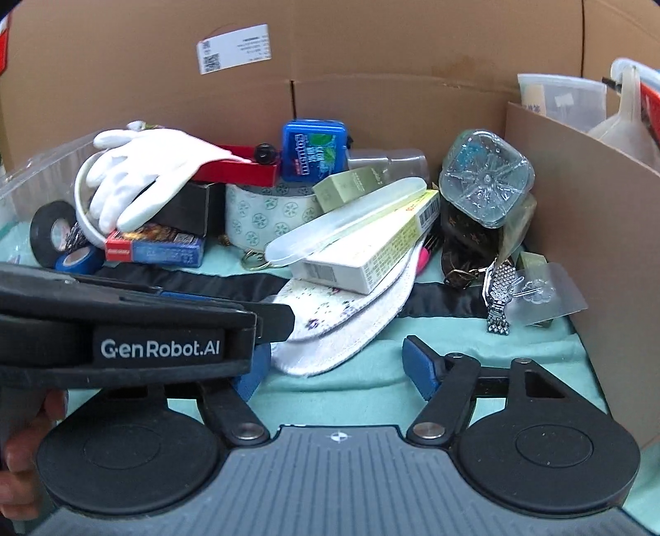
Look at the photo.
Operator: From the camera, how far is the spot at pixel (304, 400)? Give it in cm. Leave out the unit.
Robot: 14.4
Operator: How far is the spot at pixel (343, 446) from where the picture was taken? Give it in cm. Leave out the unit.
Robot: 5.4
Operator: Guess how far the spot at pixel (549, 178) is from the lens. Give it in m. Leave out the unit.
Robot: 0.193
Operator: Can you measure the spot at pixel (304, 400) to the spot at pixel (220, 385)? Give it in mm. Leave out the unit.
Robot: 76
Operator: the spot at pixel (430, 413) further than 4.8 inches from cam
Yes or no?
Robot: no
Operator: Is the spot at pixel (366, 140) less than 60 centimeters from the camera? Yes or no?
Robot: yes
